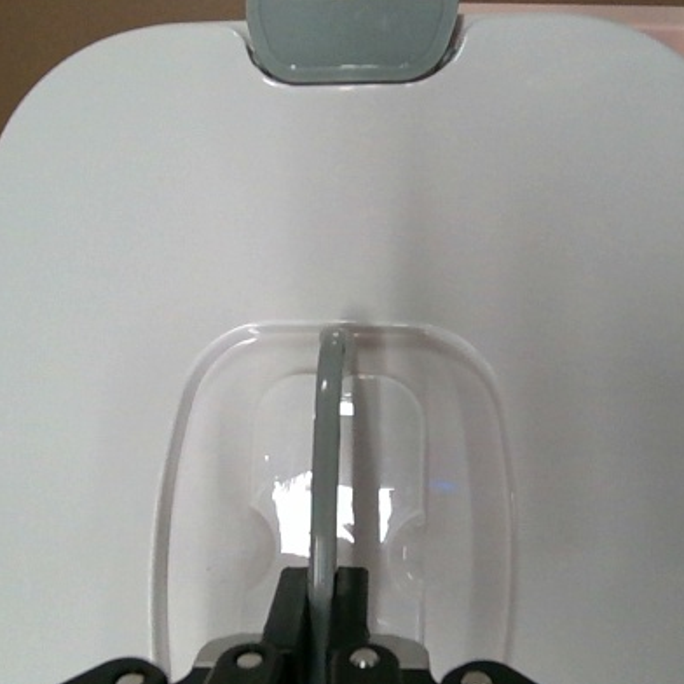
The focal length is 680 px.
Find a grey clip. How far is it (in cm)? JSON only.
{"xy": [372, 34], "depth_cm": 19.3}
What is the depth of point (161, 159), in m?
0.197
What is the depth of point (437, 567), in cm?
18.0
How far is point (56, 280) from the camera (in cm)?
19.2
